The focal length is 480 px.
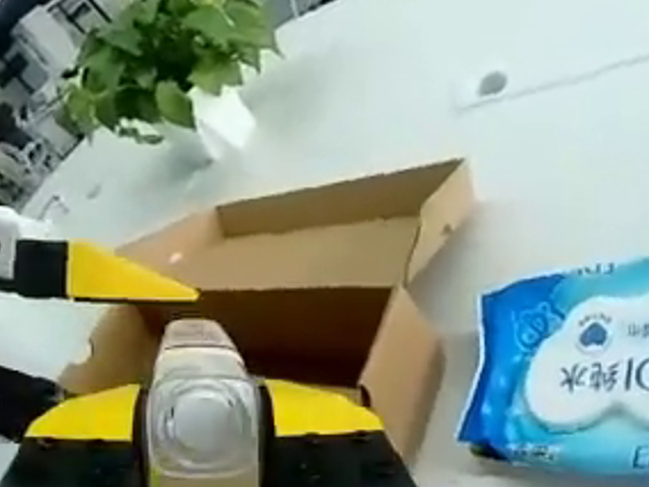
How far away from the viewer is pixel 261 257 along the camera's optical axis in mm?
459

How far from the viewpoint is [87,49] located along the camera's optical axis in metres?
0.61

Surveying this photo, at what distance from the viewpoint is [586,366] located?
8.90 inches

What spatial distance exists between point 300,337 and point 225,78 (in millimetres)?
464

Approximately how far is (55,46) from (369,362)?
20.862 feet

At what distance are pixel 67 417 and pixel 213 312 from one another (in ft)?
0.97

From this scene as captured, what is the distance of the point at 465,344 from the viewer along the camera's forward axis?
0.32 meters

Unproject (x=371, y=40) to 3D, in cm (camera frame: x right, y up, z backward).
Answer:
(9.3, 34.3, -77.7)

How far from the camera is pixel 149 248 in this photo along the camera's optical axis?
1.545 ft

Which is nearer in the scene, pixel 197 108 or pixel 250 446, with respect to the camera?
pixel 250 446

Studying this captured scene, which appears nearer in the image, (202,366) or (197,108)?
(202,366)

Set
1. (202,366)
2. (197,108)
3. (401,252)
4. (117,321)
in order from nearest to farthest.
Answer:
(202,366) → (401,252) → (117,321) → (197,108)

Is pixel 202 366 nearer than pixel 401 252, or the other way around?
pixel 202 366

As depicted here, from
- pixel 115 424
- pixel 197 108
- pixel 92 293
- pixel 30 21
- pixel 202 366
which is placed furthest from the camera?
pixel 30 21

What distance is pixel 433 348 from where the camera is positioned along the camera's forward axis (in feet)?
0.96

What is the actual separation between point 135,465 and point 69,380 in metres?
0.37

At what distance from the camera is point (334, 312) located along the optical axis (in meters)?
0.31

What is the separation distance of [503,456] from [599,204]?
0.20 meters

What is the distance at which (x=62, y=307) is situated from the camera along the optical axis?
711mm

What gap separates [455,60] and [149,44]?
424 millimetres

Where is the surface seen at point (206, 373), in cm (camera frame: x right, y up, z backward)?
(-3.0, -3.5, -12.2)

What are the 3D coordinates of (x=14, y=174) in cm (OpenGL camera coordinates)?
(-356.3, 73.7, -471.5)

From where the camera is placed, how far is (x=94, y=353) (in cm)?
40.1
